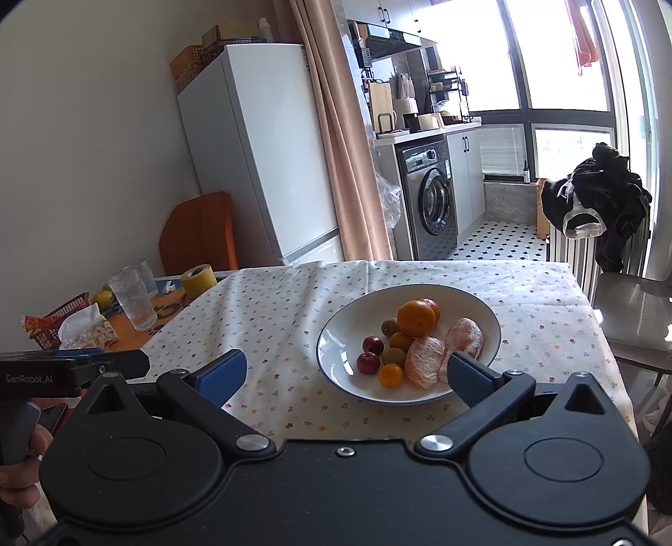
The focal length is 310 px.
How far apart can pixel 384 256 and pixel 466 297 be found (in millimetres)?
1140

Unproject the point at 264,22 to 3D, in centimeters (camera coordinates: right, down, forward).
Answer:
(-36.0, -113.4, 101.3)

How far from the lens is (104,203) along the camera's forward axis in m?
1.05

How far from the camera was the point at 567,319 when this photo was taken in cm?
32.9

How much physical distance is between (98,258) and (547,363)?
1.53m

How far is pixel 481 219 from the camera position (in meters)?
2.54

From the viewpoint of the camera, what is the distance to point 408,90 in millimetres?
2286

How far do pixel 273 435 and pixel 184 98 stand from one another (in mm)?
1457

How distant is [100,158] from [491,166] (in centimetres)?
286.2

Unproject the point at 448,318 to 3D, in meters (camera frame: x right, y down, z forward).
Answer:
(0.129, 0.051, 0.375)

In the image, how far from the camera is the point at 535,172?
7.213 ft

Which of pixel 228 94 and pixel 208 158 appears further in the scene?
pixel 208 158

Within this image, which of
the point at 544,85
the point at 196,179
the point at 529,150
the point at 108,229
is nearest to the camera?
the point at 108,229

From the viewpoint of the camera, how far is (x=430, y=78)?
7.697ft

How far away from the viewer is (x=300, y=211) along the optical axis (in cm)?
120.8

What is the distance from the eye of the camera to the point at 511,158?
2.33m

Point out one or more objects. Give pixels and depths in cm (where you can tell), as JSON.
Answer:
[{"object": "red basket", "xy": [61, 313]}, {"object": "white bowl", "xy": [345, 328], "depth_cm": 39.0}]

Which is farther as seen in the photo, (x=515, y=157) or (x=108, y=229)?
(x=515, y=157)
